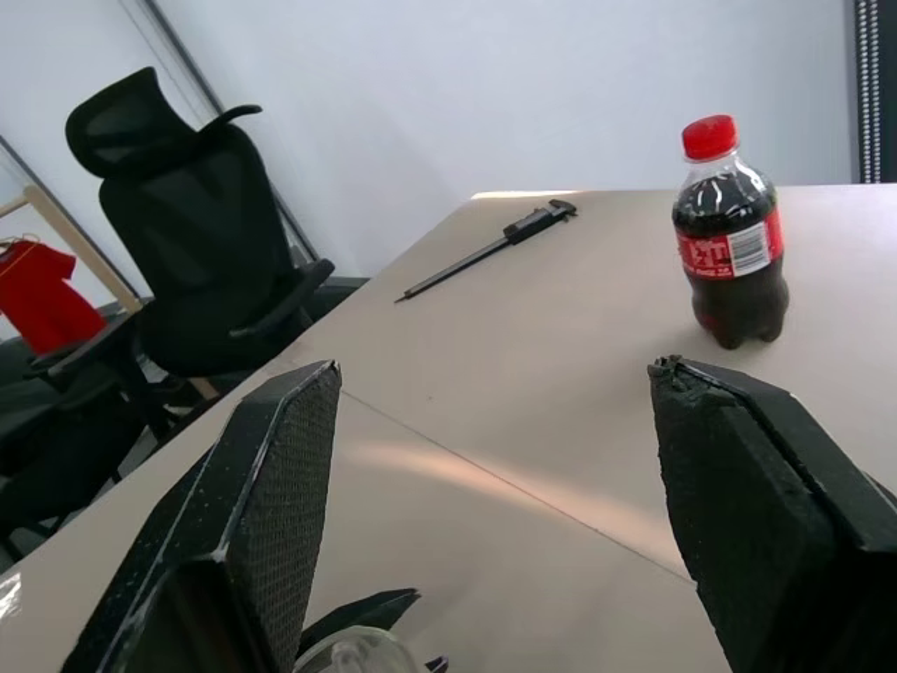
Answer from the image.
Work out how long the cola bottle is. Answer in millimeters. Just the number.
142
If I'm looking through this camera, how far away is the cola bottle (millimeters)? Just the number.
319
